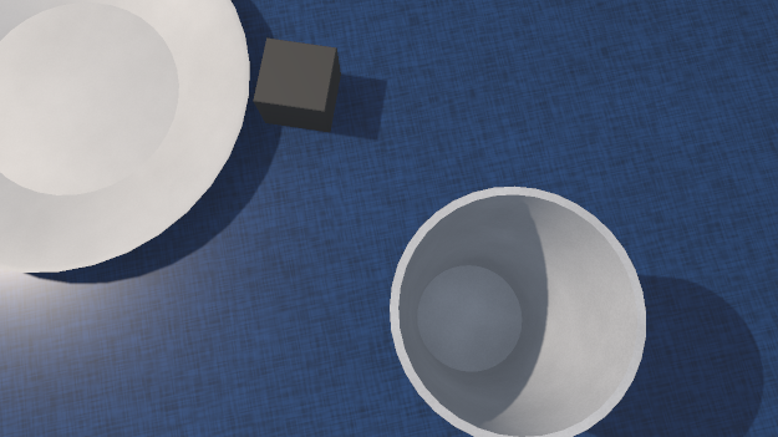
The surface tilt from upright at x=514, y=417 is 7 deg.
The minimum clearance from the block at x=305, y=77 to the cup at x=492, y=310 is 3.7 inches.
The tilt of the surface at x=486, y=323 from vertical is 90 deg.
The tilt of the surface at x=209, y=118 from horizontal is 22 deg.
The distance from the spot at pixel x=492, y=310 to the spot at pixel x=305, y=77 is 6.1 inches.
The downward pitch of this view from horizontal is 79 deg.
